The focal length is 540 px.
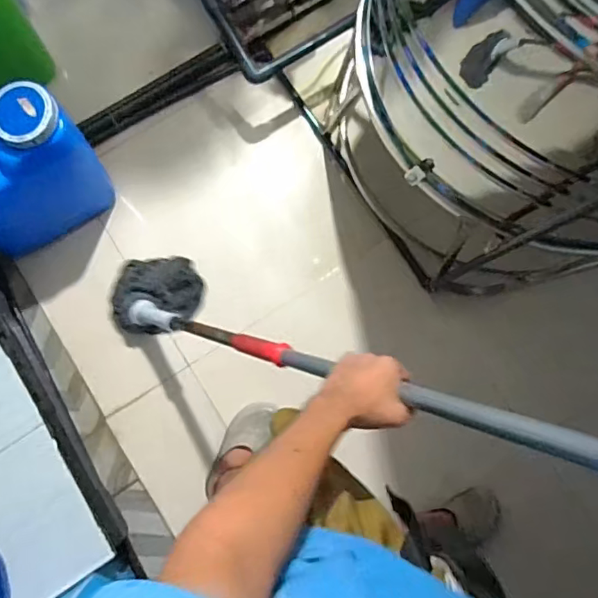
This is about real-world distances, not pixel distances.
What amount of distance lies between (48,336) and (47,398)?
0.697 feet

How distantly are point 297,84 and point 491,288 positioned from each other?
0.739 m

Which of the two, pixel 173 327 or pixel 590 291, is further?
pixel 590 291

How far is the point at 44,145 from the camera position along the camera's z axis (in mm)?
973

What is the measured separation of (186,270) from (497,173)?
757 mm

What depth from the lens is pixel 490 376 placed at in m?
1.422

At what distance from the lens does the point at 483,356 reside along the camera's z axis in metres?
1.403

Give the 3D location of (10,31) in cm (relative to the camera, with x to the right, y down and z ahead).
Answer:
(-64.1, -59.5, 111.1)

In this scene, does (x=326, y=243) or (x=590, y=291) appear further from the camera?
(x=590, y=291)

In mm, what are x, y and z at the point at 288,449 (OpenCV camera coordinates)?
(-10, 125, 457)

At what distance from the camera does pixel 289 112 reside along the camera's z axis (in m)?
1.390

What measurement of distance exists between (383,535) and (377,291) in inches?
36.53

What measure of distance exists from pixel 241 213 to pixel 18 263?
560mm

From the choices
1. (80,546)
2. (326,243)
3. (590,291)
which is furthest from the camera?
(590,291)

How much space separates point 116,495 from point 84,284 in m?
0.500

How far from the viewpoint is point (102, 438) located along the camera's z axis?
1.254 m

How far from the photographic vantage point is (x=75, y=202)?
1.172 metres

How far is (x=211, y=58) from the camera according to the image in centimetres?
135.2

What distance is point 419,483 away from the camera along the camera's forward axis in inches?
52.75

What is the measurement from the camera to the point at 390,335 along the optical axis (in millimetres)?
1429

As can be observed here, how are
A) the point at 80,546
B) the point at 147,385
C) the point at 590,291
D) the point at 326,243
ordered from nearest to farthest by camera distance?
the point at 80,546
the point at 147,385
the point at 326,243
the point at 590,291

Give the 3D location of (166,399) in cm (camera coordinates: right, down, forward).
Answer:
(-31.9, 23.8, 128.1)
